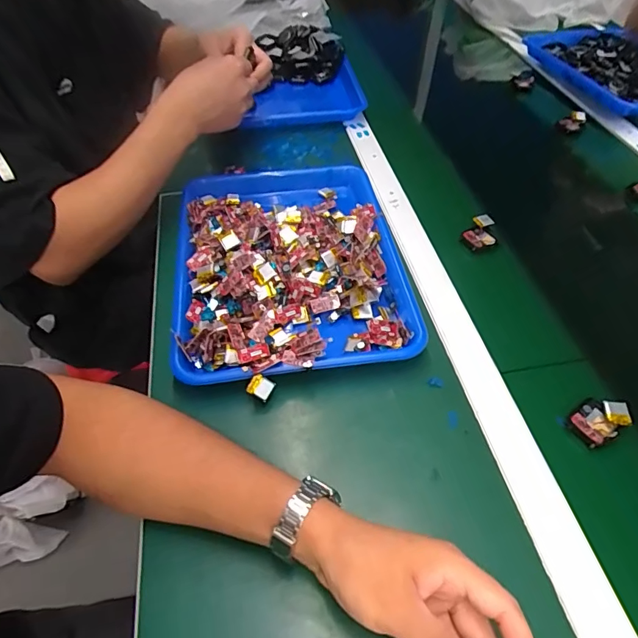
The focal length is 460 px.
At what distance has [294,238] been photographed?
51.6cm

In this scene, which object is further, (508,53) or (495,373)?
(508,53)

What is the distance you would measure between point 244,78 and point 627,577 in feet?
2.275

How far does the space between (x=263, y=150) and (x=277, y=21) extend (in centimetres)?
33.3

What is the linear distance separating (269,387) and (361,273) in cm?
16.1

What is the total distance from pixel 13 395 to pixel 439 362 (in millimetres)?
362

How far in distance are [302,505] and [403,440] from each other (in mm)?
138

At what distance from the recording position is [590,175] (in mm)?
1016

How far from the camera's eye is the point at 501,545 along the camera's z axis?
35.5cm

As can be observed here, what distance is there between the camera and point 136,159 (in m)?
0.538

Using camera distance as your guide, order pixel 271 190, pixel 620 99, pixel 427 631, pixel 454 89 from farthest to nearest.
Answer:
pixel 454 89
pixel 620 99
pixel 271 190
pixel 427 631

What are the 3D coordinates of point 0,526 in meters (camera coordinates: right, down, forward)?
(-0.632, 0.410, 0.916)

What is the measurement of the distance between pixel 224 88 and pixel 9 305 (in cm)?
45.2

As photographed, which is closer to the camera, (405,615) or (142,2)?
(405,615)

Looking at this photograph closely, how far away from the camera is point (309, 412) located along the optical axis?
429 mm

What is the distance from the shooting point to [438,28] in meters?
1.285

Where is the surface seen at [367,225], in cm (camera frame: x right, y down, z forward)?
(5.7, -11.0, 54.4)

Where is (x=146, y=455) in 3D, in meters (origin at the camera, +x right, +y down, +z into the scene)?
(-0.127, 0.100, 0.338)

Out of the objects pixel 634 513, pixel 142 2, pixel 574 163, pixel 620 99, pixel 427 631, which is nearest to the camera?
pixel 427 631

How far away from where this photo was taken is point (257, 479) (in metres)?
0.331

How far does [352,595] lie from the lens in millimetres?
277

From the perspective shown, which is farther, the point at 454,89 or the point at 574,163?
the point at 454,89

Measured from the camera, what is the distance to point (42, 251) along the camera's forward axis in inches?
19.90
